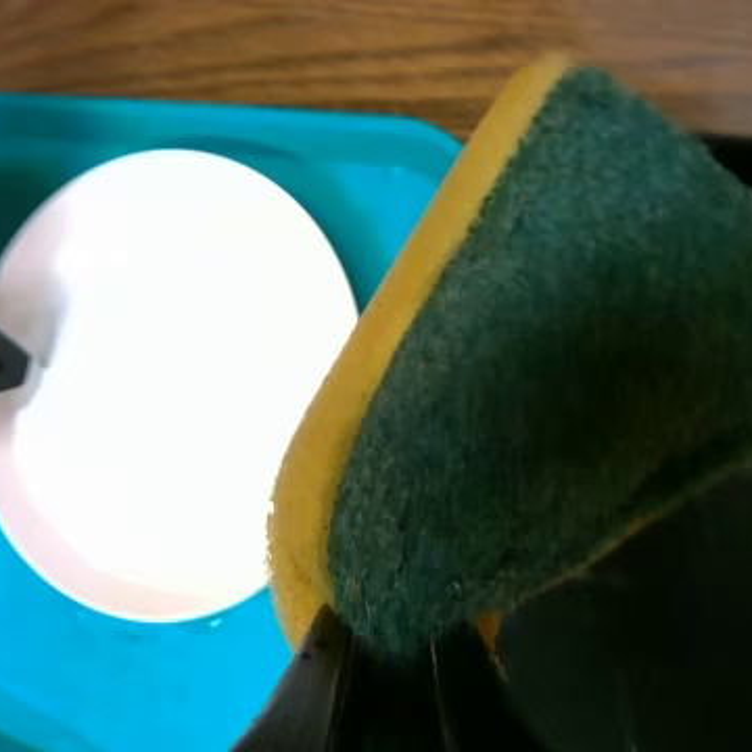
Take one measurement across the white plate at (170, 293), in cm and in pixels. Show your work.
True span ≈ 19.6 cm
Edges: (71, 596), (221, 157)
Span in pixels = √((221 - 71)² + (596 - 157)²) = 464 px
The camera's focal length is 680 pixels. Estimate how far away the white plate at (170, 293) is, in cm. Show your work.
Depth = focal length · true span / span in pixels = 680 · 19.6 / 464 = 28.7 cm
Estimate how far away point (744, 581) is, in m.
0.215
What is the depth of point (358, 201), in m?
0.267
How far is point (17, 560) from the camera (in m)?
0.312
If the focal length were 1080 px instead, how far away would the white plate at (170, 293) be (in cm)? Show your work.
Depth = focal length · true span / span in pixels = 1080 · 19.6 / 464 = 45.6 cm
